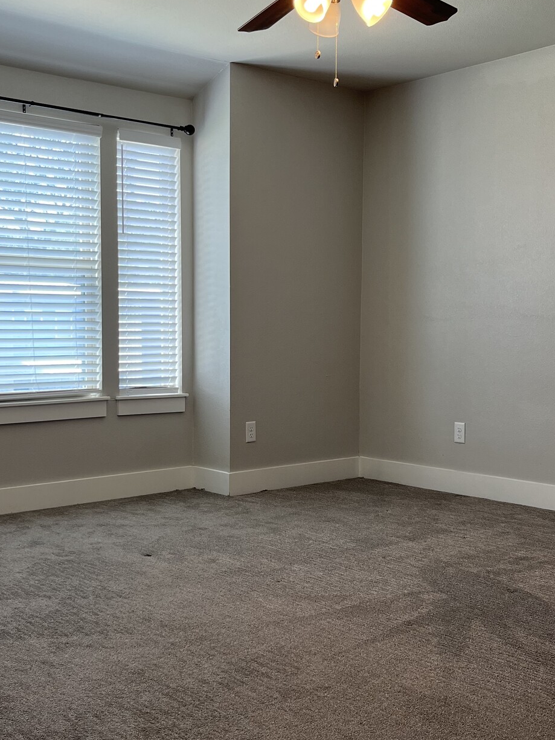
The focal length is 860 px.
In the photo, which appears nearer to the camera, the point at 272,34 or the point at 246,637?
the point at 246,637

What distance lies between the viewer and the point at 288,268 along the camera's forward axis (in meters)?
5.50

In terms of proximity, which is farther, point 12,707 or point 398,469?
point 398,469

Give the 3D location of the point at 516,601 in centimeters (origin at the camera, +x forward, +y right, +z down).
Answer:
(324, 90, 87)

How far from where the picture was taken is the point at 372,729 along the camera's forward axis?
7.13 ft

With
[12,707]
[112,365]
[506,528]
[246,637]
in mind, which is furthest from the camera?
[112,365]

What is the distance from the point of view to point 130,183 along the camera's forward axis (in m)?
5.28

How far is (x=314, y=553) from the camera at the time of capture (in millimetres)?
3907

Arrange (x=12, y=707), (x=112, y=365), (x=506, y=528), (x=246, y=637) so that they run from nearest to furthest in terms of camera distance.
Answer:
(x=12, y=707), (x=246, y=637), (x=506, y=528), (x=112, y=365)

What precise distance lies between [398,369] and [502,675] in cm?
334

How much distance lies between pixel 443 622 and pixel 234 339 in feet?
8.69

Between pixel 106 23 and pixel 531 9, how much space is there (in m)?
2.11

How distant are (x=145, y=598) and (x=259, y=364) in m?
2.37

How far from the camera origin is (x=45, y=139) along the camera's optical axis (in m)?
4.91

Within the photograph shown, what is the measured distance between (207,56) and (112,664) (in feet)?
11.9

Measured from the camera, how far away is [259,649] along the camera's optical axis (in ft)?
8.91

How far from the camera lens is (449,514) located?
4.75m

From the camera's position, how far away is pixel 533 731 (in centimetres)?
218

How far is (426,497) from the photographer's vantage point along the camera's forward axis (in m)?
5.23

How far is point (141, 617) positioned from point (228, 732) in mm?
946

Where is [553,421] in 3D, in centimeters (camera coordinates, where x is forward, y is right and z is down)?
(490, 156, 29)

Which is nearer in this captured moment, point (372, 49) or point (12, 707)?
point (12, 707)

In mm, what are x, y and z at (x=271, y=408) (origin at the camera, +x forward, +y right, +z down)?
(5466, -40, 247)
